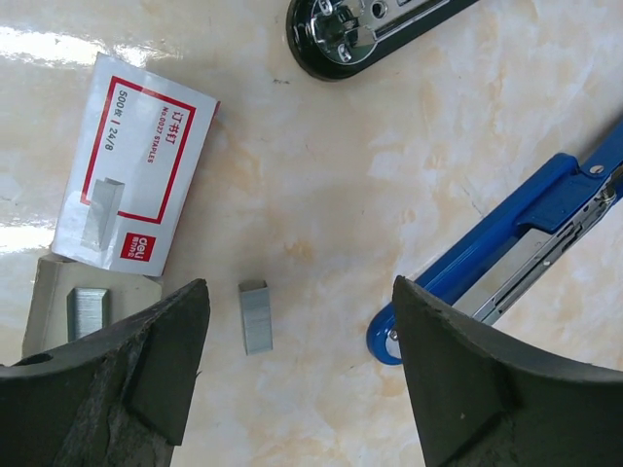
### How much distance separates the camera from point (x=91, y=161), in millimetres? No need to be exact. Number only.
123

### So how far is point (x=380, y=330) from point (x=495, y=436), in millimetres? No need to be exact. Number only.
129

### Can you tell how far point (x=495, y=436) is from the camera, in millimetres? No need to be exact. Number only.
71

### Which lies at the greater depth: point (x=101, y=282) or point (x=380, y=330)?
point (x=380, y=330)

